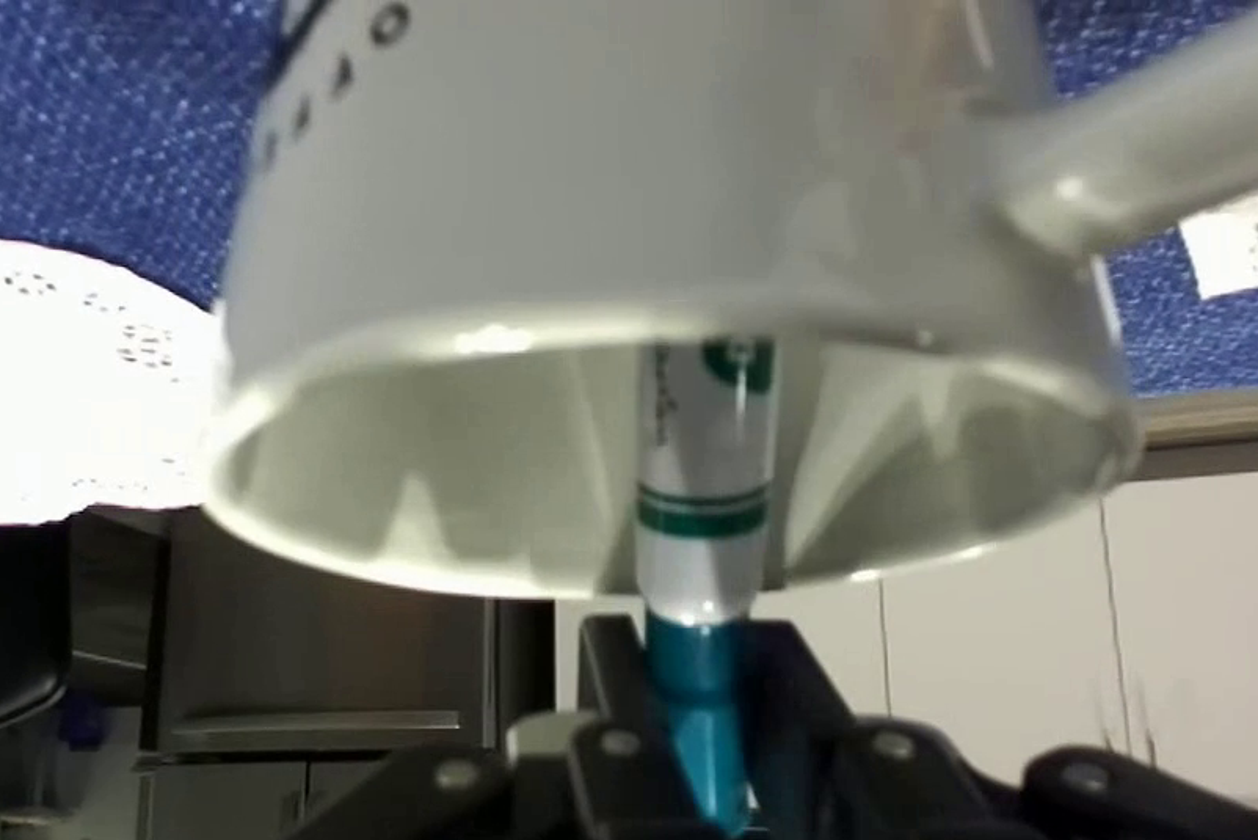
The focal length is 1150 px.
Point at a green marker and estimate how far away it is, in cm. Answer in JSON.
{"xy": [701, 588], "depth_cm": 14.2}
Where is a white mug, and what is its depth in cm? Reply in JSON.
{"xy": [562, 189], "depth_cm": 8.4}
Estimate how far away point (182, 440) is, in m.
0.36
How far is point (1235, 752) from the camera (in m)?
2.43
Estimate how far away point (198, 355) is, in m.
0.30
